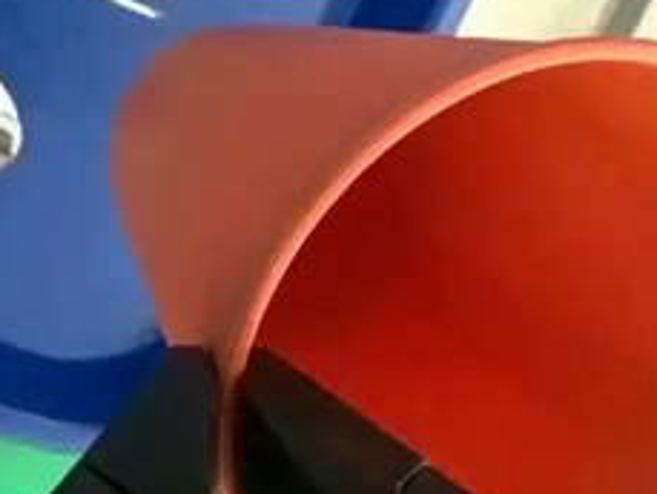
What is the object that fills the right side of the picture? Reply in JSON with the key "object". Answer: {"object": "cup"}
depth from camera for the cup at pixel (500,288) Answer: About 6.6 in.
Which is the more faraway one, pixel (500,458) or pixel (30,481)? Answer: Pixel (30,481), by depth.
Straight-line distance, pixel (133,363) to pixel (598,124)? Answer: Close to 7.5 in.
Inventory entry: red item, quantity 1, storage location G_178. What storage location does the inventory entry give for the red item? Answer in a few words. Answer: Storage location G_178
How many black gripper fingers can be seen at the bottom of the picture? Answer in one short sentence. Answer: There are two black gripper fingers.
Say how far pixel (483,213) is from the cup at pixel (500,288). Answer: That's roughly 0.5 in.
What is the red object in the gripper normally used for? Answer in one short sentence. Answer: It is normally used for holding drinks.
